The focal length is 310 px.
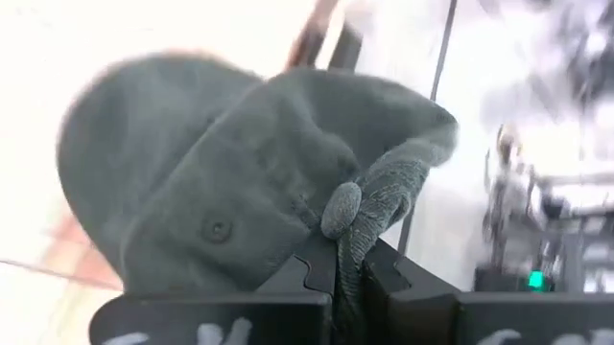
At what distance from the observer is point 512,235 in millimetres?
2591

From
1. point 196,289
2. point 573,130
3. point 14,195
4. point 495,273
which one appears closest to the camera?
point 196,289

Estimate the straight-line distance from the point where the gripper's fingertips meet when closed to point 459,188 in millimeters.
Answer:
2393

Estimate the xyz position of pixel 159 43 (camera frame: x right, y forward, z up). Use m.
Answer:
(-0.139, 0.290, 0.122)

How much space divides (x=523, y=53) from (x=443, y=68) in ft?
5.301

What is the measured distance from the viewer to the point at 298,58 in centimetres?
38.3

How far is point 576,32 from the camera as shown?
4053 mm

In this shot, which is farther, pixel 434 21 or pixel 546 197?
pixel 546 197

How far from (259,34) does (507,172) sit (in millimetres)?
2989

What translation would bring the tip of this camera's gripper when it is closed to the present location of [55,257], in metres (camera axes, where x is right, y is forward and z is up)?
(-0.199, 0.121, -0.044)

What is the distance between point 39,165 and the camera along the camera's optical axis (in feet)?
0.754

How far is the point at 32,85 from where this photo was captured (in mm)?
231

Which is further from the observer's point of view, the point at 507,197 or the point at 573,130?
the point at 573,130

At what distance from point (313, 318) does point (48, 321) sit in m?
0.283

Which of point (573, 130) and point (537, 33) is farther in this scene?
point (573, 130)

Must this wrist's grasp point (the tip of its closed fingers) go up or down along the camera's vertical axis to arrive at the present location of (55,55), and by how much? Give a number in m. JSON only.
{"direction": "up", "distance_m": 0.111}

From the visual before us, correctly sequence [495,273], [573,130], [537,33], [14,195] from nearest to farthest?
1. [14,195]
2. [495,273]
3. [537,33]
4. [573,130]

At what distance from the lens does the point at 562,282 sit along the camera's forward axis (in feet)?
6.584

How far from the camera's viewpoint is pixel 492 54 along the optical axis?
109.16 inches

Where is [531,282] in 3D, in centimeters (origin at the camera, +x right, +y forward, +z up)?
(147.1, 203.5, -71.7)

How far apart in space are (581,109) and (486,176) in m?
2.897

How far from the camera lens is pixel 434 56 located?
7.232ft

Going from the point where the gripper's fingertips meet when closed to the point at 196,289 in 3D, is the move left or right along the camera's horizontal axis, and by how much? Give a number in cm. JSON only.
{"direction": "left", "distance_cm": 5.4}

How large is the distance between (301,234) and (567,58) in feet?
17.572

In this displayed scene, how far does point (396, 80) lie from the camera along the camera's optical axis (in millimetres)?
1912

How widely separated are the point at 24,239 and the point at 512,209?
10.534 feet

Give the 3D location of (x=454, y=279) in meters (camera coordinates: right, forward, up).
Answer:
(0.986, 2.088, -0.713)
